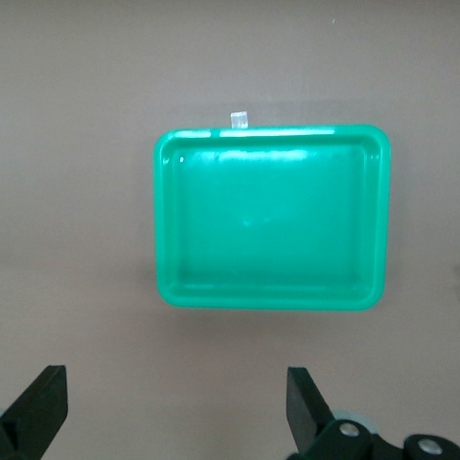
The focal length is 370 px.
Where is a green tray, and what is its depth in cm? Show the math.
Pixel: (271, 215)
Endpoints: (155, 218), (386, 218)
Size in the image = 386 - 155 = 231 px
Physical size: about 33.0 cm
Distance = focal length * physical size / size in the image = 370 * 33.0 / 231 = 52.9 cm
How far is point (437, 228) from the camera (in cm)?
53.9
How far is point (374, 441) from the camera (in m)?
0.10
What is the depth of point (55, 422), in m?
0.14
